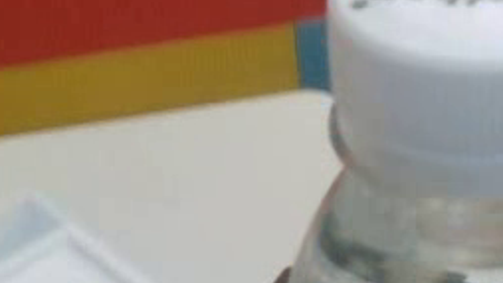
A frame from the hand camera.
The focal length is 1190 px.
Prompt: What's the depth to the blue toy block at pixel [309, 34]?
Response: 112 cm

